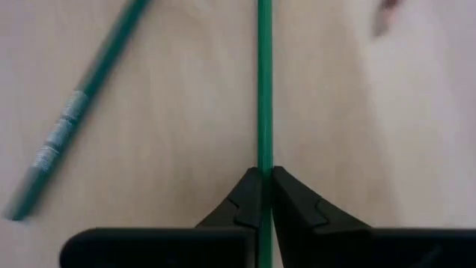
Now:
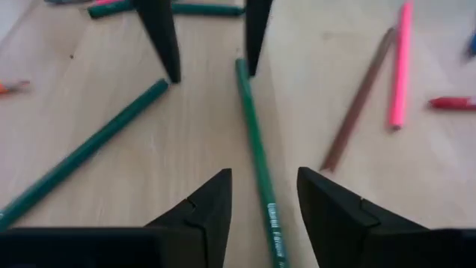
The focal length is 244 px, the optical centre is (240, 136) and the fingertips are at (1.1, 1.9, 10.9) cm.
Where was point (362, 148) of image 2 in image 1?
out of view
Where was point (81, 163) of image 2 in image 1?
[127, 38]
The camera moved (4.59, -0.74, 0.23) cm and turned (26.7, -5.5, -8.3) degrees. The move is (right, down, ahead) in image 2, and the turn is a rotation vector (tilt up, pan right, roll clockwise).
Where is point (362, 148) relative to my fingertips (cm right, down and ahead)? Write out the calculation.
Same point in image 1: out of view, so can't triangulate
Depth by eye ≈ 14.5 cm
Right of the camera = (x − centre x) × depth / focal length = (362 − 240) × 14.5 / 244 = 7.2 cm
Down from the camera = (y − centre y) × depth / focal length = (148 − 136) × 14.5 / 244 = 0.7 cm
From the fingertips = (right, down, depth) − fingertips = (7.2, 0.7, 14.5) − (1.1, 1.9, 10.9) = (6.1, -1.2, 3.6) cm
Between the fingers? no
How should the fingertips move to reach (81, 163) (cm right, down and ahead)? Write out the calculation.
Same point in image 1: (127, 38)
Lens distortion: small
Corrected for the turn = (127, 38) rotated by (-26.7, 5.5, 8.3) degrees = (168, 146)
Shift in x = 168 − 81 = 87 px
Pixels from centre = 168 − 240 = -72 px
Depth = (focal length × move right − pixels from centre × move ahead) / shift = (244 × 4.59 − (-72) × 0.23) / 87 = (1119.96 − (-16.56)) / 87 = 1136.52 / 87 = 13.1 cm
Right of the camera ≈ -8.7 cm
Down from the camera ≈ 1.5 cm
From the fingertips = (right, down, depth) − fingertips = (-8.7, 1.5, 13.1) − (1.1, 1.9, 10.9) = (-9.8, -0.4, 2.2) cm
Between the fingers? no
